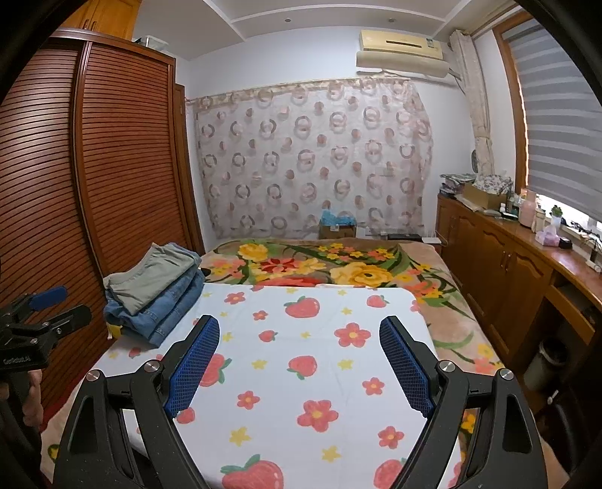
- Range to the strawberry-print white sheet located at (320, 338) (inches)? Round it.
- around 17 inches
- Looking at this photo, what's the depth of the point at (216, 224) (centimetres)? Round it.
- around 248 centimetres
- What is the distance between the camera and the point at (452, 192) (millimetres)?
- around 1691 millimetres
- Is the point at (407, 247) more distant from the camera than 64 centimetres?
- yes
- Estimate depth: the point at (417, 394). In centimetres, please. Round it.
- around 7 centimetres
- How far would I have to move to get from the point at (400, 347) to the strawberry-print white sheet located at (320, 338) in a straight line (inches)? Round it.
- around 15 inches
